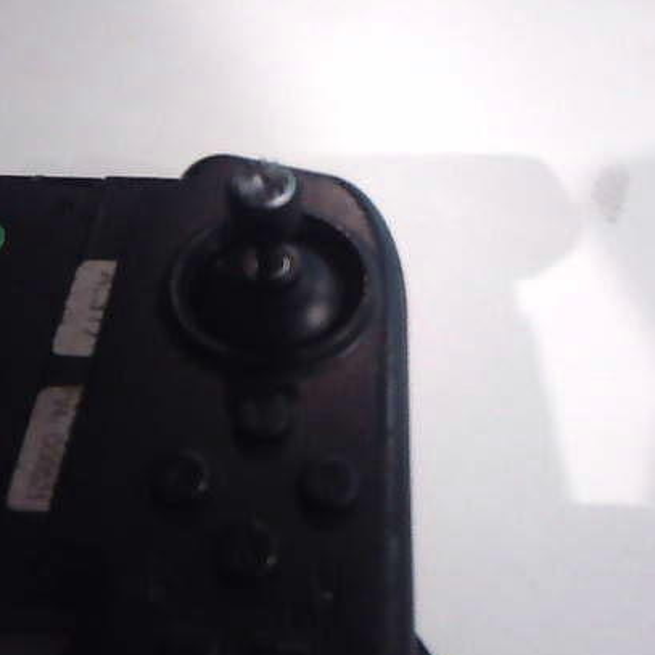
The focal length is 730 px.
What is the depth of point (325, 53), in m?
0.20
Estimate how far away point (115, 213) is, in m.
0.13
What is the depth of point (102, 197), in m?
0.13
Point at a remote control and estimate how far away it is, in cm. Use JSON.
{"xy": [105, 406], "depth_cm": 9.7}
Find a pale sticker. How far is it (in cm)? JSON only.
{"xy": [47, 433], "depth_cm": 10.4}
